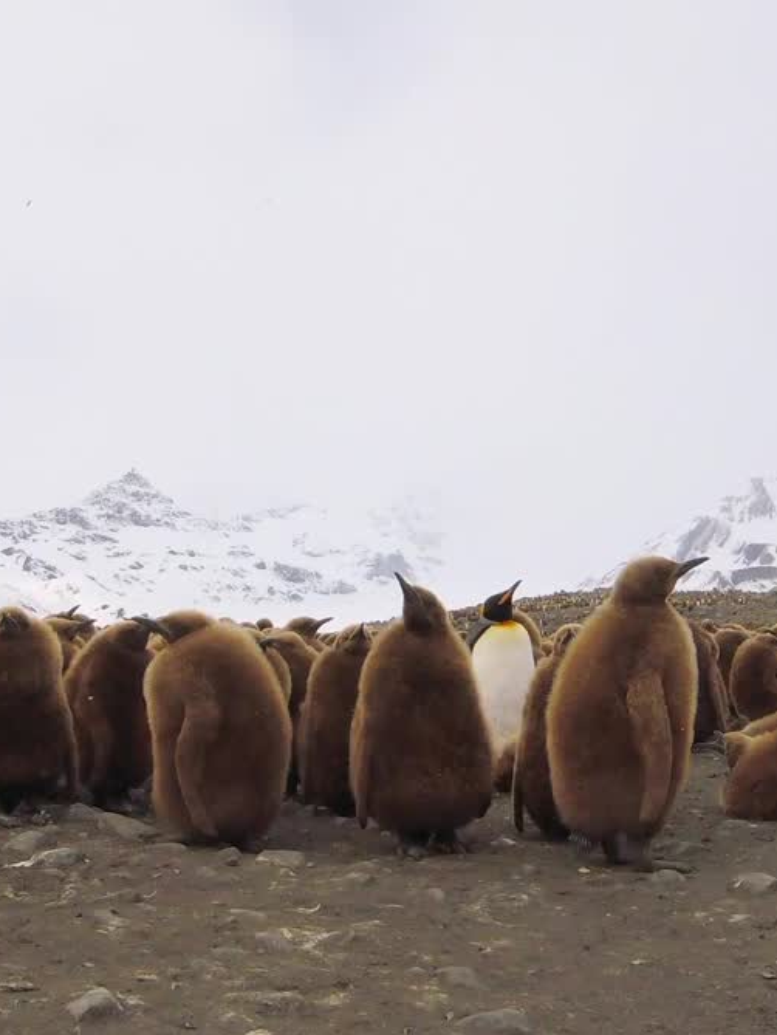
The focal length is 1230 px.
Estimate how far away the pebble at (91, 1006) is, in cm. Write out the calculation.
Edges: (66, 1011), (121, 997)
Actual size ≈ 18.2 cm
Size in the image = √((121 - 66)² + (1011 - 997)²) = 57 px
Distance from the camera = focal length · actual size / size in the image = 1230 · 18.2 / 57 = 392.7 cm
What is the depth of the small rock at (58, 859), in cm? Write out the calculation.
Edges: (25, 863), (82, 853)
Actual size ≈ 28.9 cm
Size in the image = √((82 - 25)² + (863 - 853)²) = 58 px
Distance from the camera = focal length · actual size / size in the image = 1230 · 28.9 / 58 = 612.9 cm
